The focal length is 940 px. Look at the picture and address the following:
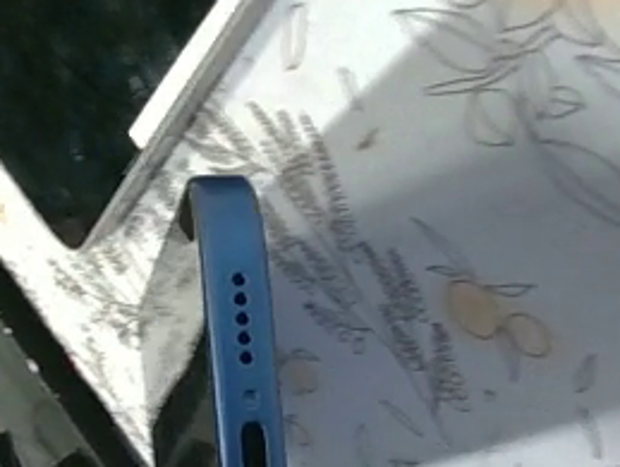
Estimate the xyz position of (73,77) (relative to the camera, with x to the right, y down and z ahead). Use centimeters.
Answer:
(-5.1, -3.3, 20.5)

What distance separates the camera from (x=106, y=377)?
29.4 cm

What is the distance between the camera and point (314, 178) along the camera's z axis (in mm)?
178

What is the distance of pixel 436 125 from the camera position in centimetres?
15.2

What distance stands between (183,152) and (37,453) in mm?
221

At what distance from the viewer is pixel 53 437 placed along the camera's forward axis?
13.94 inches

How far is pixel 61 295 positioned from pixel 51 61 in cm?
10.3

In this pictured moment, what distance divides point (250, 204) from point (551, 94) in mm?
46

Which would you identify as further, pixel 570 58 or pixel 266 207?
pixel 266 207

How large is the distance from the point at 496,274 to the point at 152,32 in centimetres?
7.7

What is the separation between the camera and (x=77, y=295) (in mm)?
281

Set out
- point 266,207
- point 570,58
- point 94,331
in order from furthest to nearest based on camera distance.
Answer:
point 94,331
point 266,207
point 570,58

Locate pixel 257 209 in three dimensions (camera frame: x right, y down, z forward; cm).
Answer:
(-0.7, -0.3, 11.9)

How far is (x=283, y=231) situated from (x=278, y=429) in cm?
8.2

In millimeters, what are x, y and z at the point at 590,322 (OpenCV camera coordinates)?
(43, 14, 148)

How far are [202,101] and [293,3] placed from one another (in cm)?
3.4

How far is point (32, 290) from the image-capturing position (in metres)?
0.30

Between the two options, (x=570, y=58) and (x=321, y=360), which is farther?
(x=321, y=360)

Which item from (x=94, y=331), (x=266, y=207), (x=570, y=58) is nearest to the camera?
(x=570, y=58)

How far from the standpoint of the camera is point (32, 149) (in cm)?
23.1

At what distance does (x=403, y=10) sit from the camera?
147 millimetres

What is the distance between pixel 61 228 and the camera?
24.1cm
